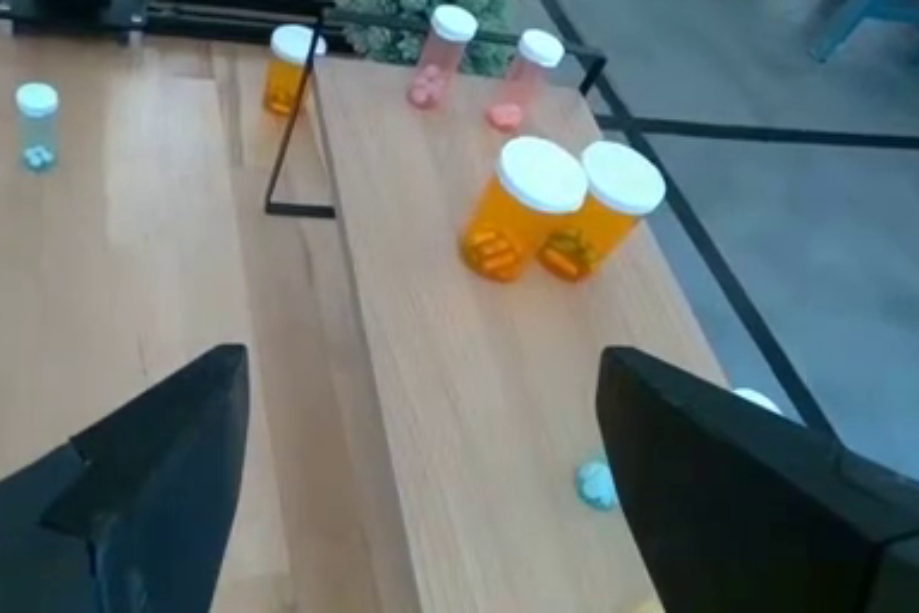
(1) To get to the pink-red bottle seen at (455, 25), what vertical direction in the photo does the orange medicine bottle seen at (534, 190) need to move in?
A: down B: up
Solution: B: up
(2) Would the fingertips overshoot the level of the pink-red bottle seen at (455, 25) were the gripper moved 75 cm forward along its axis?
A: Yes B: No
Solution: A: Yes
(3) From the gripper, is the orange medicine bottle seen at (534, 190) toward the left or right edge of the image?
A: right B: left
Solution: A: right
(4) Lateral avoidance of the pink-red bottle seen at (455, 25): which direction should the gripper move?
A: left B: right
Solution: A: left
